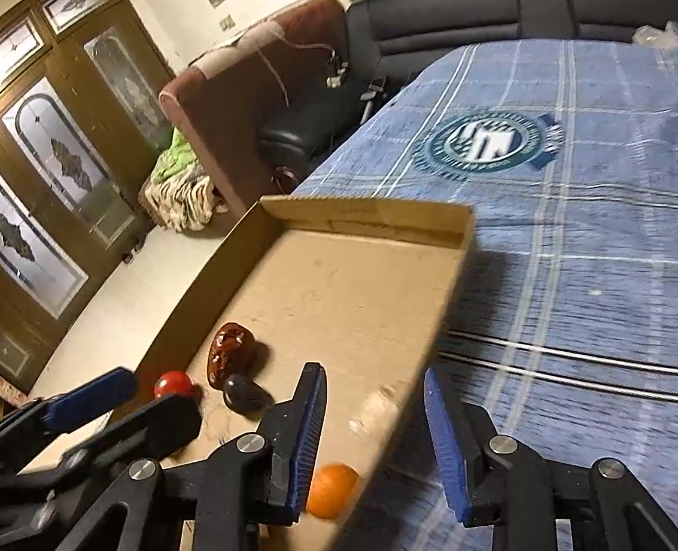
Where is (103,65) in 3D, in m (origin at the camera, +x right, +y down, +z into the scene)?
(-2.053, -1.764, 2.272)

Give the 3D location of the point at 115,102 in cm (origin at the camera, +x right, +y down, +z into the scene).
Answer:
(-194.3, -145.7, 246.3)

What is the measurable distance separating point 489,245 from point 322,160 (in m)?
1.110

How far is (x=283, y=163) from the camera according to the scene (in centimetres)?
142.3

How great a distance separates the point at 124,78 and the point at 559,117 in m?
3.391

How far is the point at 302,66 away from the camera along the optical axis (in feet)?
4.672

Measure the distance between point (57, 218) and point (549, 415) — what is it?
3311 millimetres

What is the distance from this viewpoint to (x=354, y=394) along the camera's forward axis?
204mm

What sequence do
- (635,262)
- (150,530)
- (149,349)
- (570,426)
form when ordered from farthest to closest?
(149,349) > (635,262) > (570,426) > (150,530)

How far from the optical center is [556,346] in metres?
0.172

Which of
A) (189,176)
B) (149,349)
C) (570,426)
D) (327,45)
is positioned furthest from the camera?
(189,176)

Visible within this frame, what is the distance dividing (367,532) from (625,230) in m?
0.244

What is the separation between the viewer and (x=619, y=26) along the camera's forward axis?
2.150 ft

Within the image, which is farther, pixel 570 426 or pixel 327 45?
pixel 327 45

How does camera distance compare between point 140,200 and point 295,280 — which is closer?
point 295,280

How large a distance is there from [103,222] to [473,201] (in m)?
3.240

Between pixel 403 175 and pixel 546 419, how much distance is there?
0.255 meters

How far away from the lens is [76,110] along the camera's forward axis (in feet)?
7.292

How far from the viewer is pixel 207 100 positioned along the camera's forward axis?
1.234 meters

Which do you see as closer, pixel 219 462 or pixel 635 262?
pixel 219 462

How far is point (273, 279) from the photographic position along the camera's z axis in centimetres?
30.3

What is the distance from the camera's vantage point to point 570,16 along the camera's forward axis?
0.750 m

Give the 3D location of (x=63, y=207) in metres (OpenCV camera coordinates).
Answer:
(-2.278, -0.550, 2.364)
